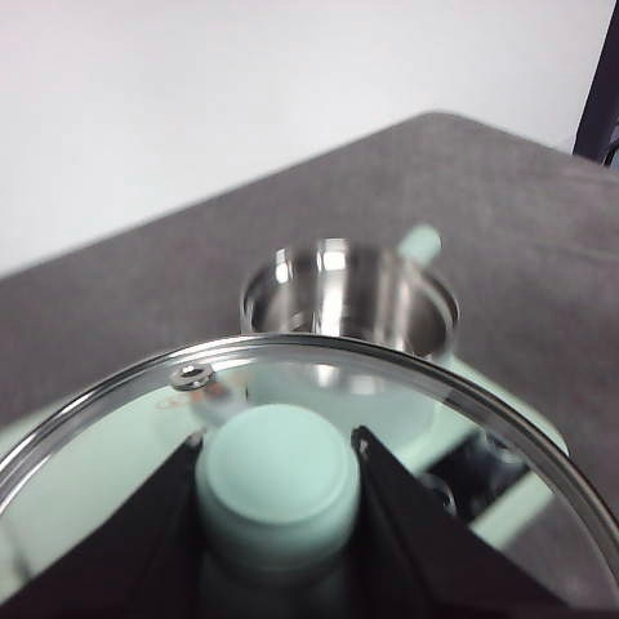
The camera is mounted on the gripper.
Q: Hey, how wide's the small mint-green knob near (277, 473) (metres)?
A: 0.027
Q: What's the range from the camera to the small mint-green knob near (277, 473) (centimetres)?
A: 10.4
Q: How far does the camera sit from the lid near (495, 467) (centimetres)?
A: 41.2
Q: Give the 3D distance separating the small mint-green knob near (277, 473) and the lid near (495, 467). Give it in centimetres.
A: 35.3
